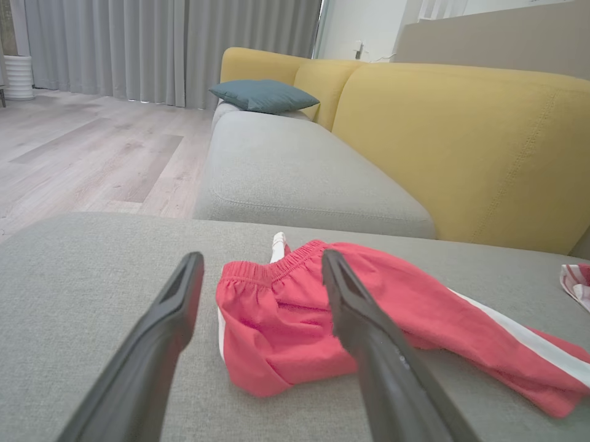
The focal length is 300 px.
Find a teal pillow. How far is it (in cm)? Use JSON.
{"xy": [259, 96], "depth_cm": 158.5}
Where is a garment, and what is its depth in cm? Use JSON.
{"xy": [283, 352], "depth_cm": 22.1}
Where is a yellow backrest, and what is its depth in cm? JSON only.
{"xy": [502, 143], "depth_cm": 59.9}
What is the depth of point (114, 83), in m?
3.260
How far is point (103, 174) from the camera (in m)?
1.458
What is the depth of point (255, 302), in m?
0.227
